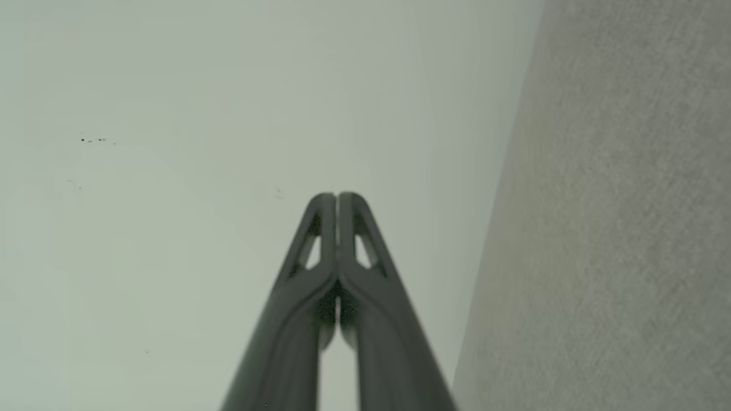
camera to the pale wall near (x=53, y=10) distance pls
[centimetres] No need to be exact. -> ~52 centimeters.
Is the distance from the camera to the spot at pixel (x=210, y=369) greater than the distance to the spot at pixel (x=623, y=9)? -> Yep.
What's the depth of the spot at pixel (x=231, y=288) in this frame (centimetres)? No need to be exact. -> ~81 centimeters.
In this photo, does the spot at pixel (x=371, y=8) lie less than 30 centimeters from the point the shot was taken from? -> Nope.
The spot at pixel (x=42, y=303) and the spot at pixel (x=80, y=173): which of them is farther from the lens? -> The spot at pixel (x=42, y=303).
How far back from the lens is the spot at pixel (x=37, y=258) (centimetres)? No need to be exact. -> ~74 centimeters.
